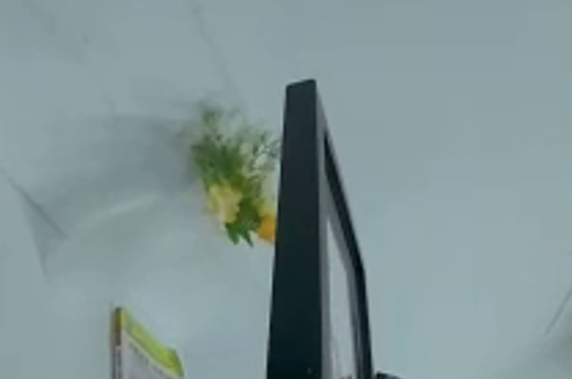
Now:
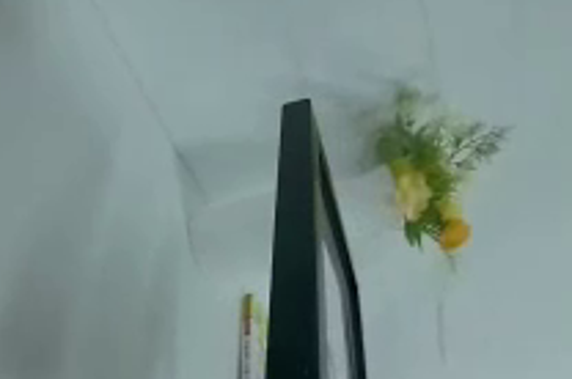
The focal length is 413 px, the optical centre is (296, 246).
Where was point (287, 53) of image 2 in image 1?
[95, 94]
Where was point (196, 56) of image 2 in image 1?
[22, 112]
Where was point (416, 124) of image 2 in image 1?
[223, 138]
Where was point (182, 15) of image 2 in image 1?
[2, 81]
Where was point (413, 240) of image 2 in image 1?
[238, 238]
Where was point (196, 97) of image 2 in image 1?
[30, 146]
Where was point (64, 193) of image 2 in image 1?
out of view
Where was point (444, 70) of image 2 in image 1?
[241, 85]
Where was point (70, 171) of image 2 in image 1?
out of view
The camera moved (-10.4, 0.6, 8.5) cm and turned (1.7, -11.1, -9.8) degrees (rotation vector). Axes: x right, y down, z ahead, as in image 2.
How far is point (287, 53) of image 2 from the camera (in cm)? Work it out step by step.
In image 1: (95, 94)
Lens distortion: too large to triangulate
Depth by eye: about 41.3 cm
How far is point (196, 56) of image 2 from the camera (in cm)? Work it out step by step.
In image 1: (22, 112)
Lens distortion: too large to triangulate
Depth by eye: about 40.6 cm
